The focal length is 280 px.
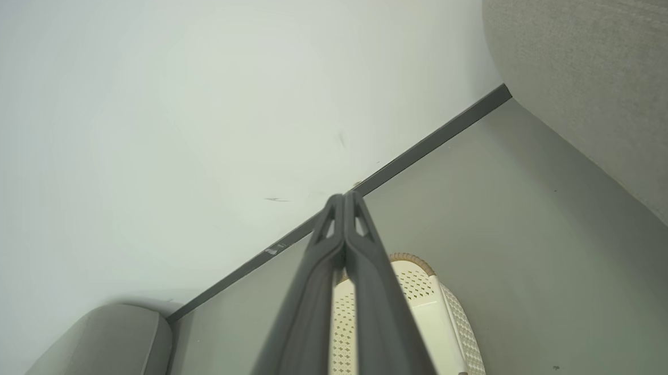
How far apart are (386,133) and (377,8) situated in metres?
0.252

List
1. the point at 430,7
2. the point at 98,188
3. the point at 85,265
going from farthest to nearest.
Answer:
the point at 85,265, the point at 98,188, the point at 430,7

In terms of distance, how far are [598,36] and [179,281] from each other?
1276 millimetres

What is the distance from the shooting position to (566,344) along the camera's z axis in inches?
13.40

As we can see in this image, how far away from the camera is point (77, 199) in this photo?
2.329 ft

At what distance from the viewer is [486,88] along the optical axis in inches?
22.39

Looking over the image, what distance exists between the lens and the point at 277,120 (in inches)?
23.20

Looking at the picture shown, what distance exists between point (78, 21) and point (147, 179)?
36.3cm

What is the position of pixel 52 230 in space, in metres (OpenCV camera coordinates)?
(-0.832, 0.127, 0.783)

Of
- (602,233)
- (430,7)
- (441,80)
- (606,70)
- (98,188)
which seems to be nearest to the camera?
(606,70)

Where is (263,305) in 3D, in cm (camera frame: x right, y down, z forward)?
(-20.0, 34.1, 79.5)

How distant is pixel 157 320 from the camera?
0.974 meters

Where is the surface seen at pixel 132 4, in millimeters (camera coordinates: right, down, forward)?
(-314, -285, 419)

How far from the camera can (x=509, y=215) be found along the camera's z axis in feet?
1.508

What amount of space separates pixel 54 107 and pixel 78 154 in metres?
0.122

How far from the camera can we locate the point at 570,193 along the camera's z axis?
1.353 feet

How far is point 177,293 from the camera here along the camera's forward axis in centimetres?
112.6

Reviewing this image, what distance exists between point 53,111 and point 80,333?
69.4cm

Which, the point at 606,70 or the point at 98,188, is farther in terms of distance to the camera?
the point at 98,188

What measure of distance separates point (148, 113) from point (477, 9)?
25.05 inches

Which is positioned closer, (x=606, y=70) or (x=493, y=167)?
(x=606, y=70)

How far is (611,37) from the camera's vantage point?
0.205 metres
